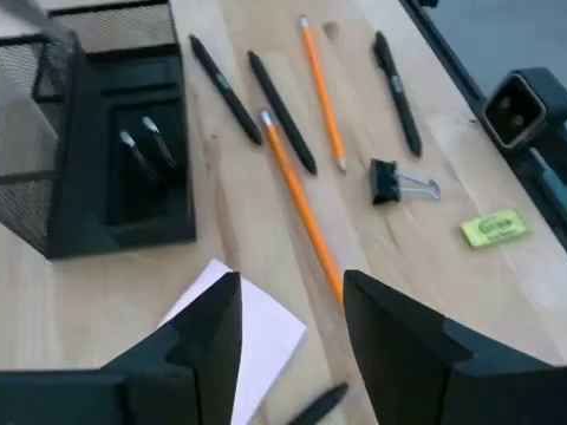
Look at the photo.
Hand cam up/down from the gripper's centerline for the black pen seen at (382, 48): up
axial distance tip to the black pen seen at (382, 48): 0.28 m
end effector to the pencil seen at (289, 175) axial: 0.18 m
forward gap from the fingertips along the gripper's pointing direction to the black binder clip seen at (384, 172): 0.18 m
